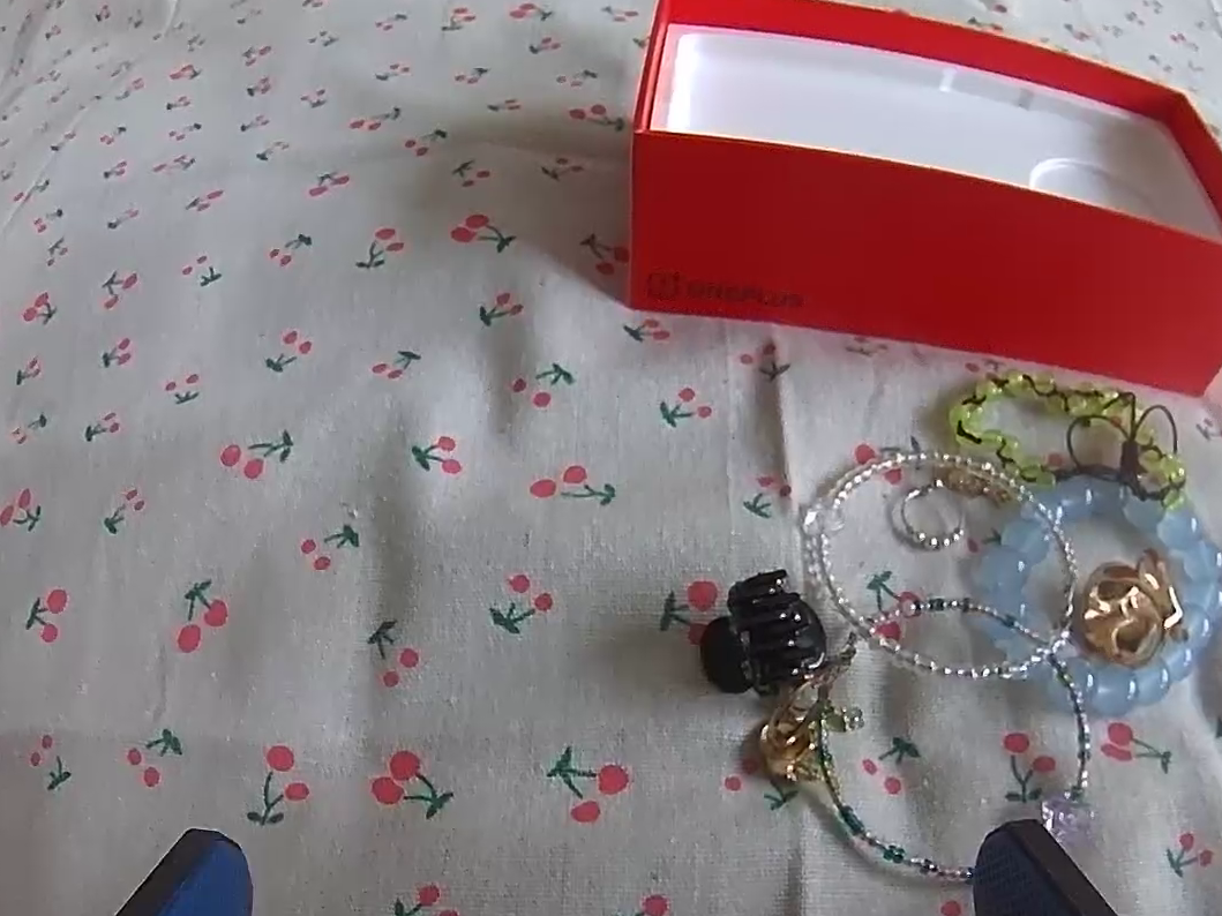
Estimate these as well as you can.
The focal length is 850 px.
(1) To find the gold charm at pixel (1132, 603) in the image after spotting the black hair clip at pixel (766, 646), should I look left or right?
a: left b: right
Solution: b
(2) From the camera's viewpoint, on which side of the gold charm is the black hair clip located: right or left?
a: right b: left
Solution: b
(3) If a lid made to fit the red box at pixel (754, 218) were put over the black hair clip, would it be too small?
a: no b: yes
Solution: a
